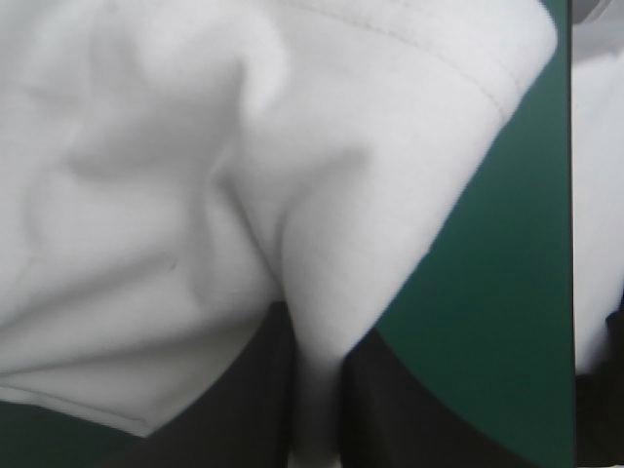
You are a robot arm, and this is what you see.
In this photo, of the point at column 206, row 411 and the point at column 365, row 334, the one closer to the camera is the point at column 206, row 411.
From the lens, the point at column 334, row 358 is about 106mm away.
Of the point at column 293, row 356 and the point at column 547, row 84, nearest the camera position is the point at column 293, row 356.
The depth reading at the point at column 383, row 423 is 70mm.
